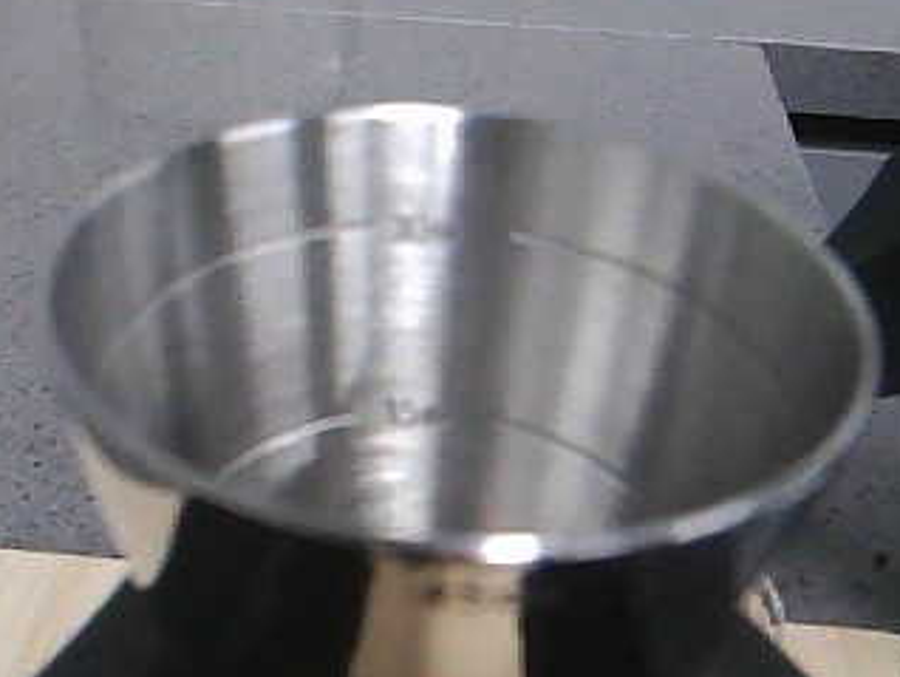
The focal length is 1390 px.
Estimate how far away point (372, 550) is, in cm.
6.4
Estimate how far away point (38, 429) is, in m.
0.399
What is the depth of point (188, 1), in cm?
72.3
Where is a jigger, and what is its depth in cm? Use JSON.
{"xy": [454, 403], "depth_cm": 12.0}
